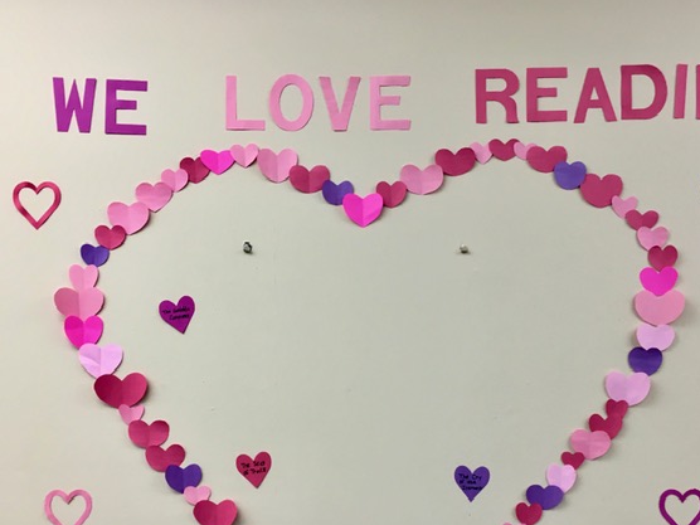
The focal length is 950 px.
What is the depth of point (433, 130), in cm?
208.6
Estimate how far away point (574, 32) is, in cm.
206.8
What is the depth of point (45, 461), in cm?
211.3
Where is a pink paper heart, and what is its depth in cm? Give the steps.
Pixel: (659, 306)
Edges: (635, 307), (684, 306)
Size in the image = sqrt((684 - 635)**2 + (307 - 306)**2) = 49 px
Physical size ~ 10.6 cm
Distance = focal length * physical size / size in the image = 950 * 10.6 / 49 = 205.5 cm
